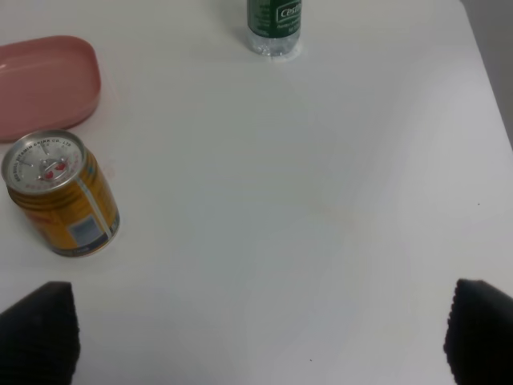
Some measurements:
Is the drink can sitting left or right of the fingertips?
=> left
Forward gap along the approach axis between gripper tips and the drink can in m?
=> 0.212m
